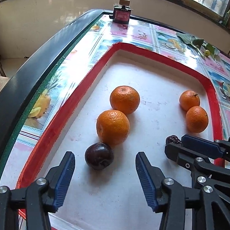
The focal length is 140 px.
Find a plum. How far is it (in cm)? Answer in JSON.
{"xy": [99, 156], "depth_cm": 11.9}
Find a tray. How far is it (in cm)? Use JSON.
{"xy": [125, 206], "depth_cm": 11.4}
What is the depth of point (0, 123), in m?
0.14
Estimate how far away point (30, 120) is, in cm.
15.9
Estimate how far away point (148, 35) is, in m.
0.34
